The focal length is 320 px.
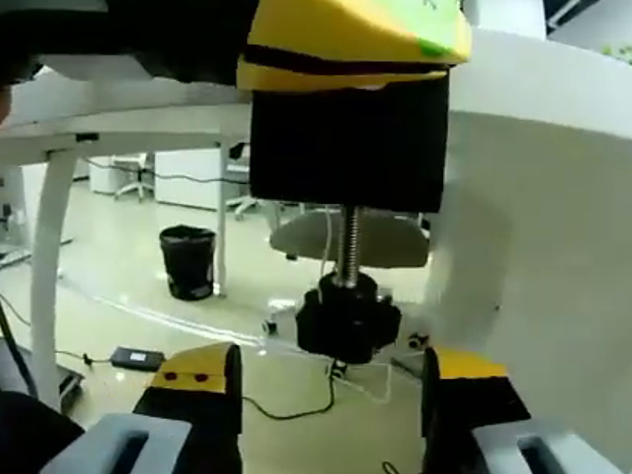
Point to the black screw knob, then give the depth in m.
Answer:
[348, 324], 0.104 m

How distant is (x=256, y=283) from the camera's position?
1.647m

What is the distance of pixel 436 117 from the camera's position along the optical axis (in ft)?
0.225

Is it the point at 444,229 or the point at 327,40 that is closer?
the point at 327,40

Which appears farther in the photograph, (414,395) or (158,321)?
(158,321)

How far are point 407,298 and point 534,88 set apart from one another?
148.8 cm

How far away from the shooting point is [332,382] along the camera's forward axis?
935 mm

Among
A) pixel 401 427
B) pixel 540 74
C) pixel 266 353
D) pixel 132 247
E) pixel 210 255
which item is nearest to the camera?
pixel 540 74

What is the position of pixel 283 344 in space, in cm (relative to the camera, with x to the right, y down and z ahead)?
(-12.1, 39.2, 113.1)

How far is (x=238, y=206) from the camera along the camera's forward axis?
2.870 metres

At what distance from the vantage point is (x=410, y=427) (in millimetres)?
743

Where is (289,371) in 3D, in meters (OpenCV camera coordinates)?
(-0.090, 0.437, 0.980)

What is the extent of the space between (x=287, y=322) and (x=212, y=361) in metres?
1.221

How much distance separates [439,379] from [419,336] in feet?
3.869

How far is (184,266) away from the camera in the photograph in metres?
1.340

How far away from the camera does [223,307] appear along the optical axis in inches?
53.83

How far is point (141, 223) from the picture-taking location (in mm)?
2429

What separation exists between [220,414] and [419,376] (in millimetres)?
1035
